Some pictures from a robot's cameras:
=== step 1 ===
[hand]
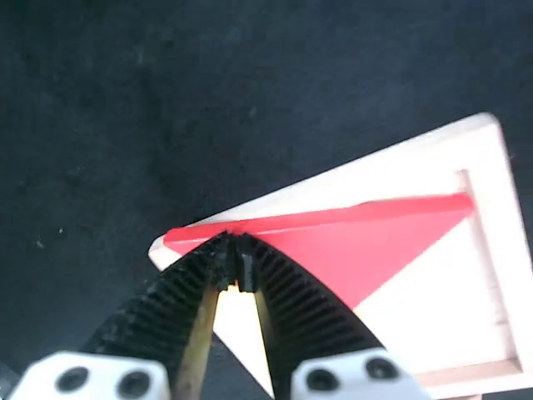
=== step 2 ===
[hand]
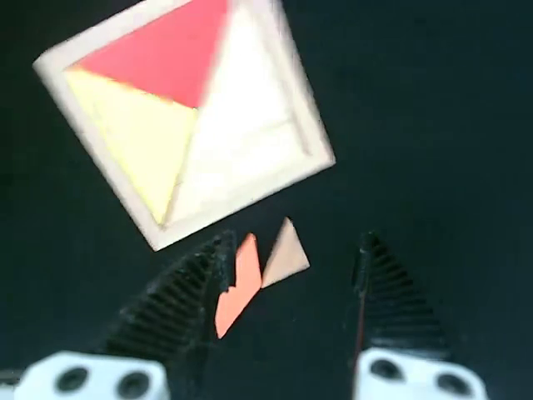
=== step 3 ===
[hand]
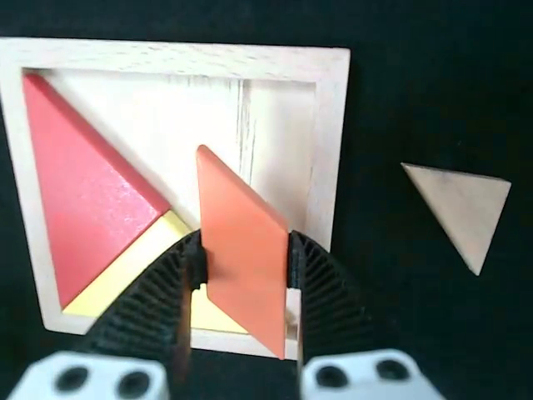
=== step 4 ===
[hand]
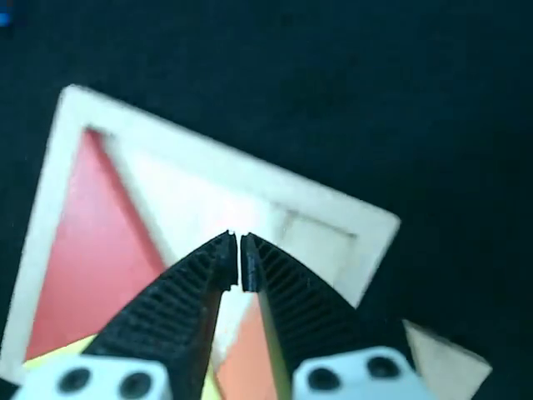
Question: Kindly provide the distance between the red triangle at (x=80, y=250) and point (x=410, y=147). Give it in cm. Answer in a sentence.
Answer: As the crow flies, the red triangle at (x=80, y=250) to point (x=410, y=147) is 12.3 centimetres.

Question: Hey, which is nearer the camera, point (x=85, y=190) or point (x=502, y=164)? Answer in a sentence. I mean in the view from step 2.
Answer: Between point (x=502, y=164) and point (x=85, y=190), the nearer to the camera turns out to be point (x=85, y=190).

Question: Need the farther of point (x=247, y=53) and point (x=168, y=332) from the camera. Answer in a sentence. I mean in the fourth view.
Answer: Given point (x=247, y=53) and point (x=168, y=332), the farther one from the lens is point (x=247, y=53).

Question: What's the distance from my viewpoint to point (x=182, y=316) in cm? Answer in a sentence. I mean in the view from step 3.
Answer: The estimated depth of point (x=182, y=316) from the camera is 9.2 centimetres.

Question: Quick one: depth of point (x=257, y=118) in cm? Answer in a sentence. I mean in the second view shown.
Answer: The estimated depth of point (x=257, y=118) from the camera is 22.1 centimetres.

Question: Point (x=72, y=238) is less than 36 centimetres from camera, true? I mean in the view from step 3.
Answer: yes

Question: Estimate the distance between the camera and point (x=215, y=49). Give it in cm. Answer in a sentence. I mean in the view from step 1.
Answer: Relative to the camera, point (x=215, y=49) sits at a depth of 9.7 centimetres.

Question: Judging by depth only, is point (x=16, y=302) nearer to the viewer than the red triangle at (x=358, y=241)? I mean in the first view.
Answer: no

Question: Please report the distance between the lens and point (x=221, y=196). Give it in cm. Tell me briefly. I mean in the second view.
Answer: The distance from the camera to point (x=221, y=196) is 23.2 centimetres.

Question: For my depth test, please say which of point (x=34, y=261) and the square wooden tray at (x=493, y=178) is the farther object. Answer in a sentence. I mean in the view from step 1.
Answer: From the camera's viewpoint, the farther of point (x=34, y=261) and the square wooden tray at (x=493, y=178) is point (x=34, y=261).

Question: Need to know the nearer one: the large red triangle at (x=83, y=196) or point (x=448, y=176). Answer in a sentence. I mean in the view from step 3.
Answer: Comparing how far the large red triangle at (x=83, y=196) and point (x=448, y=176) are from the camera, the nearer is point (x=448, y=176).

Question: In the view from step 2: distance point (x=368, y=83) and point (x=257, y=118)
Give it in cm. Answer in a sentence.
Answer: The direct distance between point (x=368, y=83) and point (x=257, y=118) works out to 6.9 centimetres.

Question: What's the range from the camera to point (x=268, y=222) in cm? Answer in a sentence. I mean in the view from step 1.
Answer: The estimated depth of point (x=268, y=222) from the camera is 12.7 centimetres.

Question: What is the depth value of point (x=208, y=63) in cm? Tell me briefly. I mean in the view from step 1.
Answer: The depth of point (x=208, y=63) is 10.0 centimetres.

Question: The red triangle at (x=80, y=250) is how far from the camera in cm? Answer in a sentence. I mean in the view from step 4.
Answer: Along the camera's viewing axis, the red triangle at (x=80, y=250) is 14.0 centimetres out.

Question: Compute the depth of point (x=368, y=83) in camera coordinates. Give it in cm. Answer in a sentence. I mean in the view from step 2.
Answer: Relative to the camera, point (x=368, y=83) sits at a depth of 22.7 centimetres.

